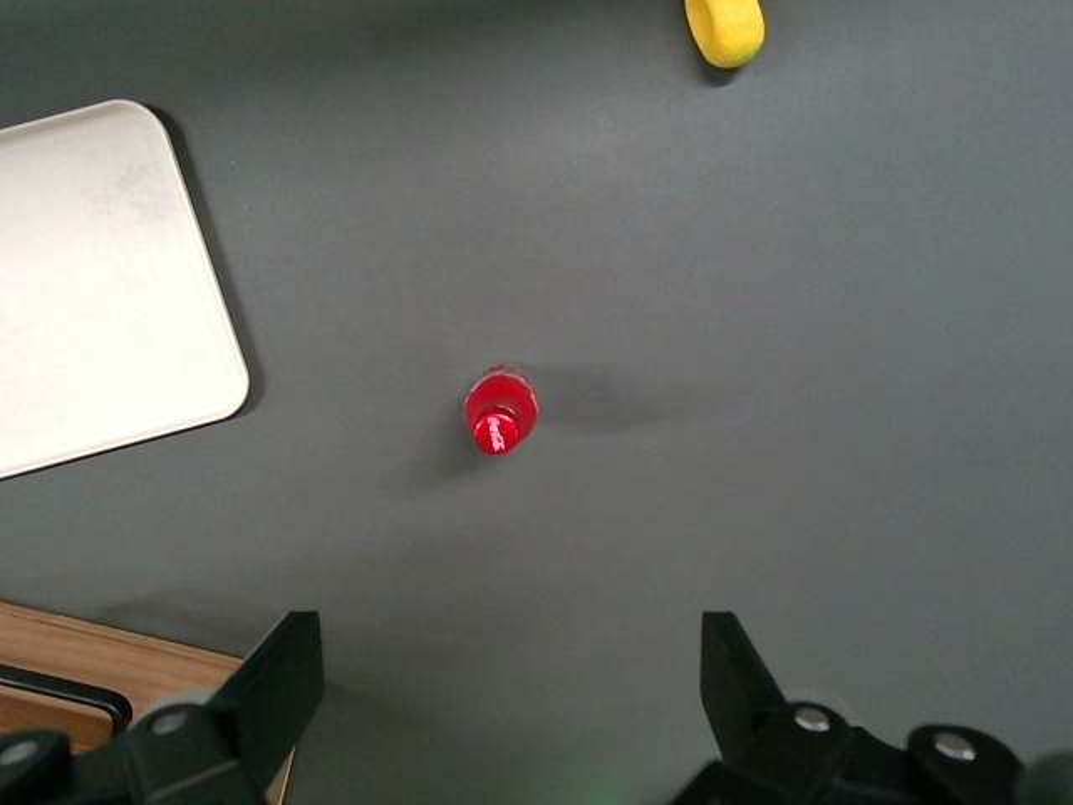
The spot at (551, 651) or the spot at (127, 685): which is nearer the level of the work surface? It's the spot at (551, 651).
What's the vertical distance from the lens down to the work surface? The camera is at 0.573 m.
